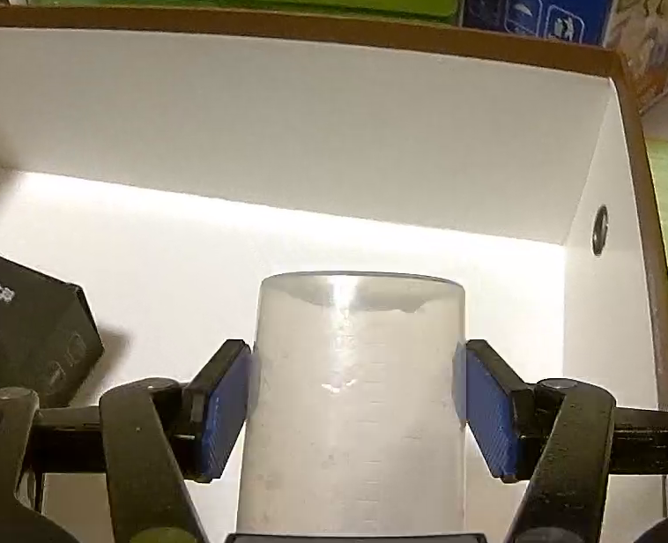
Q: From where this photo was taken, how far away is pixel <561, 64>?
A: 23.9 centimetres.
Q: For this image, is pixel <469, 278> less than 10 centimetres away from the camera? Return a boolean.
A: False
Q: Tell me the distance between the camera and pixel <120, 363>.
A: 28.6 centimetres.
